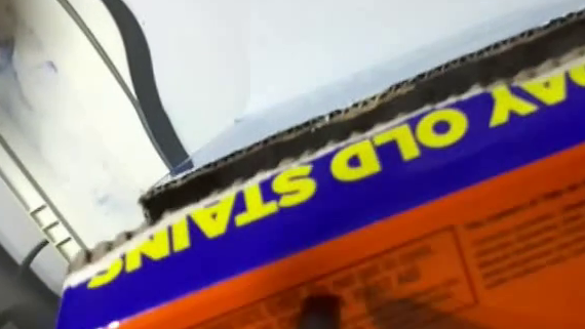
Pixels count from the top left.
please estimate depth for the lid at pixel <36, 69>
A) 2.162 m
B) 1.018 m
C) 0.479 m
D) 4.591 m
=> C
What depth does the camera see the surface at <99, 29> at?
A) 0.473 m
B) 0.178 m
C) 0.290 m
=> A
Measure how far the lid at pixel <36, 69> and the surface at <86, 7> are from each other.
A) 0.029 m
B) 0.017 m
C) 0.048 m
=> C
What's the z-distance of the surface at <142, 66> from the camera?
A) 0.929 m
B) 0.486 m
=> B
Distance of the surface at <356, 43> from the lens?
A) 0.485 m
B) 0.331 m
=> A
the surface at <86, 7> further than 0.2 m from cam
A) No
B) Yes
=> B
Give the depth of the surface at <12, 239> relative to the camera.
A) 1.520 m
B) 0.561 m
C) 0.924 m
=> B
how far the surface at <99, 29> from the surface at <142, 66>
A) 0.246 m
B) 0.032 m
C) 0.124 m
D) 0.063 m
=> B
